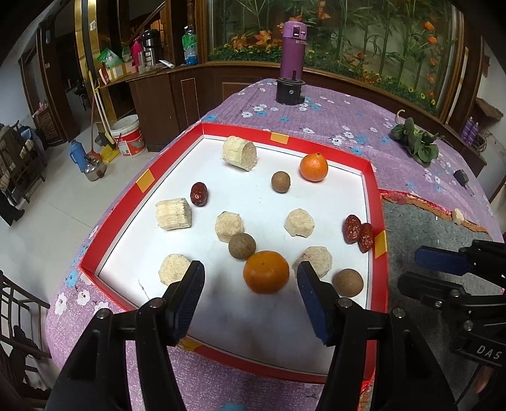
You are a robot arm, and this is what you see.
If this photo were printed as a transparency, would the grey felt underlay appear on the left or right when viewed face-up? right
A tray lid slides in from the camera's right side. Which is hidden first: the round orange fruit at (x=266, y=273) or the grey felt underlay? the grey felt underlay
Suppose we store range-from-camera for the grey felt underlay and the tall purple flask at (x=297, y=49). Which gets the maximum of the two ranges, the tall purple flask or the grey felt underlay? the tall purple flask
A helper must lay a rope straight from the camera to one object. Which requires the shortest rope, the round orange fruit at (x=266, y=273) or the tall purple flask? the round orange fruit
